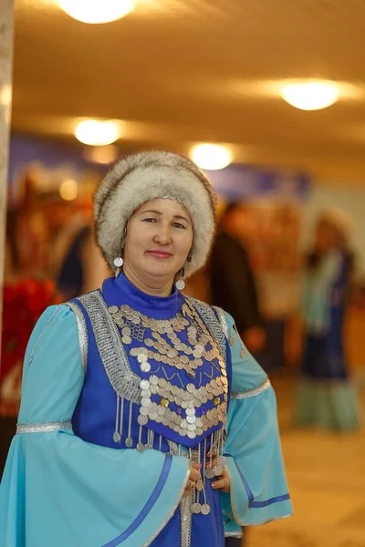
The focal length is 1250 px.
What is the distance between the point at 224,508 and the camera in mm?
3636

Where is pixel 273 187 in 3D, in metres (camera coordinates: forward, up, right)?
(16.89, 1.16, 1.22)

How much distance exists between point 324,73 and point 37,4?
2.38m

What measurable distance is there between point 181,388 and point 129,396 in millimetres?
154

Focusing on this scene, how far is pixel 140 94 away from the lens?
28.7 feet

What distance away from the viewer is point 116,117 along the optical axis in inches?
400

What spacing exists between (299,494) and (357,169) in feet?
25.6

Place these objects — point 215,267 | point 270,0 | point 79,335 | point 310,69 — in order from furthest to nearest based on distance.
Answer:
point 215,267, point 310,69, point 270,0, point 79,335

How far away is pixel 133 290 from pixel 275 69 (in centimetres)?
421

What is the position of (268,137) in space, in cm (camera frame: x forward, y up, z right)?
(1173, 128, 81)

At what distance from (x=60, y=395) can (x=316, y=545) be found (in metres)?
4.23

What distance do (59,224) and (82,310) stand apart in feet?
33.0

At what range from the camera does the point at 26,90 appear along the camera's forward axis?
8.66m

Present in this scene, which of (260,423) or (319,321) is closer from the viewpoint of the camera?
(260,423)

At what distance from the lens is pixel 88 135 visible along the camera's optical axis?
1152 centimetres

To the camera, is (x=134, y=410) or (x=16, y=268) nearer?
(x=134, y=410)

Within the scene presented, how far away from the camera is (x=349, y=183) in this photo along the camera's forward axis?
18866mm

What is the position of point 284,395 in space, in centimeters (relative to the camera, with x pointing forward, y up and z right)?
(1548, -150, 126)

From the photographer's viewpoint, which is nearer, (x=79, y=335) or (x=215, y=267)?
(x=79, y=335)

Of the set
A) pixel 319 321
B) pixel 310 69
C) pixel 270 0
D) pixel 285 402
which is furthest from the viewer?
pixel 285 402

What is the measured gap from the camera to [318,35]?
620cm

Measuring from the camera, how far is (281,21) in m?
5.83

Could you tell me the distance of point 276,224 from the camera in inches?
675
